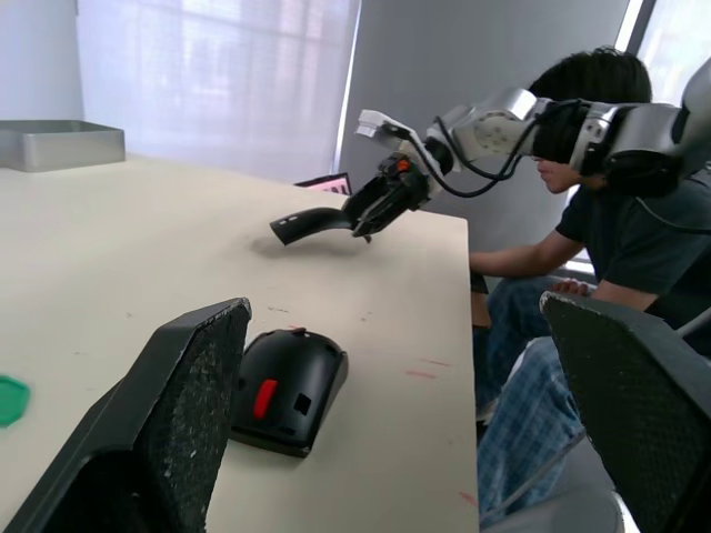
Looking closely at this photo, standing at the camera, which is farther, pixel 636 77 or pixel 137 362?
pixel 636 77

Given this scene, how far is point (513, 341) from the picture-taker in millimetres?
1173

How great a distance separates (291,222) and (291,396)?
0.283m

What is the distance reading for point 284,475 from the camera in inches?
8.00

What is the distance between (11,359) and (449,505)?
0.838 ft

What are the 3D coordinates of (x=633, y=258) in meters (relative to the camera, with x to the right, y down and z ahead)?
(0.522, -0.024, 0.817)

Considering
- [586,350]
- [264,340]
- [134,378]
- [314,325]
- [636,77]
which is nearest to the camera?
[134,378]

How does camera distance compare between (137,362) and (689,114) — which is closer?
(137,362)

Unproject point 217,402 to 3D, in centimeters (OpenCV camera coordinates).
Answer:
(-2.7, 2.5, 8.1)

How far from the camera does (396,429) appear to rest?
9.63 inches

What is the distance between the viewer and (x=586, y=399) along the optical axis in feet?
0.273

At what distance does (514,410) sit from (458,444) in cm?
70.6

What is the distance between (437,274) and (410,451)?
269mm

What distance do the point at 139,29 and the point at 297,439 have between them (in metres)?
1.097

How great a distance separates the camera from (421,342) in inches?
13.36

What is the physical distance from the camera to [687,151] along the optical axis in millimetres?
353

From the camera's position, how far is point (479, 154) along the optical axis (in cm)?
48.4

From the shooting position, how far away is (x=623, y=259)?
0.829m

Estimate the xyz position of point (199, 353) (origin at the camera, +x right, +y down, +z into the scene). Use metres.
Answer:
(-0.027, 0.014, 0.073)

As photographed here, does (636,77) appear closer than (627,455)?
No

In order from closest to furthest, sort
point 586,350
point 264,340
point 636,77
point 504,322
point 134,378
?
point 134,378 < point 586,350 < point 264,340 < point 636,77 < point 504,322

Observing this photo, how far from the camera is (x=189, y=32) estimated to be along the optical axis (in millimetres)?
1066

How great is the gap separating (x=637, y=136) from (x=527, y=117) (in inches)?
4.04
